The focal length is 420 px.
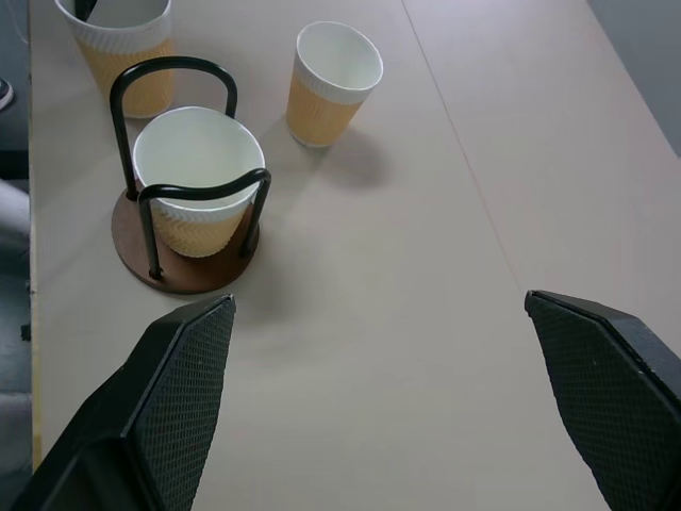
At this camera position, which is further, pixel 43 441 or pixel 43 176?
pixel 43 176

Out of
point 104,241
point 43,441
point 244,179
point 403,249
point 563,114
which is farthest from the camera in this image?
point 563,114

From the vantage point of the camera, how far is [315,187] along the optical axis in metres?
0.378

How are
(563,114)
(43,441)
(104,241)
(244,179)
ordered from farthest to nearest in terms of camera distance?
(563,114)
(104,241)
(43,441)
(244,179)

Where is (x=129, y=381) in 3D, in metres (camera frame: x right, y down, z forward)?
(-0.032, 0.020, 0.065)

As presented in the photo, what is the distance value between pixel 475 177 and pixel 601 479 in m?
0.412

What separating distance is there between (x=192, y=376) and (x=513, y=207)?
44.6 centimetres

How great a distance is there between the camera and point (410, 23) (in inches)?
20.12

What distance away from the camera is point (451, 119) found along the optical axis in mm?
473

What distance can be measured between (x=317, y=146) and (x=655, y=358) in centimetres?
35.0

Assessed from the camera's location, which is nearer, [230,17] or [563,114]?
[230,17]

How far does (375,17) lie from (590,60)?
1.208ft

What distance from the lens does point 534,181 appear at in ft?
1.586

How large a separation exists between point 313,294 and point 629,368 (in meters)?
0.280

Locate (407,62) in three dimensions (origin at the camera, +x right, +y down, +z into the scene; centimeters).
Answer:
(8.3, -22.3, 48.4)

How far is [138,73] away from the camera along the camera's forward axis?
0.223m

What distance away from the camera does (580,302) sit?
8.8cm

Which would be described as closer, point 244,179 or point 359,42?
point 244,179

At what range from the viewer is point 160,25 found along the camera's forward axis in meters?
0.284

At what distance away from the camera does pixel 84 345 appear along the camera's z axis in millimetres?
273

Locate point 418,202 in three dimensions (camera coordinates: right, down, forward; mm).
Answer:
(82, -52, 414)

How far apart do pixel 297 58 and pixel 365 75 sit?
0.063 meters

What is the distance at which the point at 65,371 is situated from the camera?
264mm
